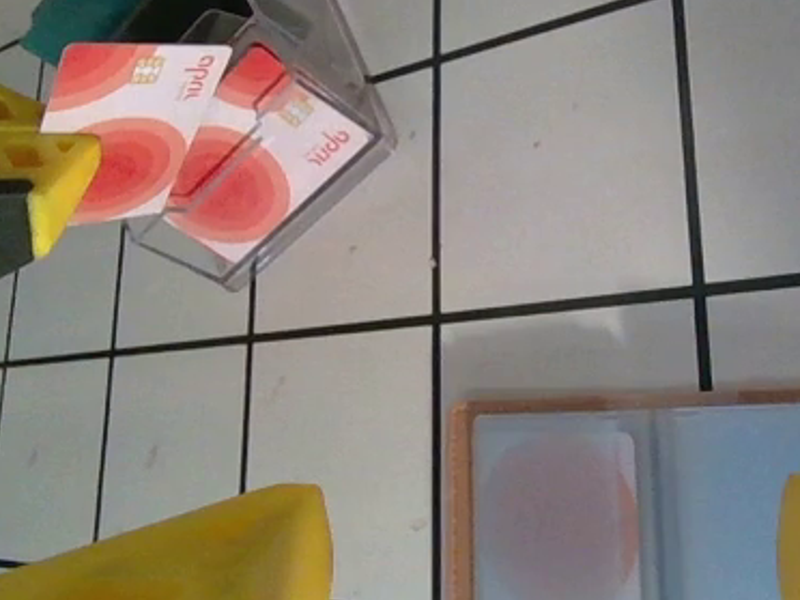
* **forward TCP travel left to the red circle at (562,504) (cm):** 12.3
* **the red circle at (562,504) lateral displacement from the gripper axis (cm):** right: 0.7
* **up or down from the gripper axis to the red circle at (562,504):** down
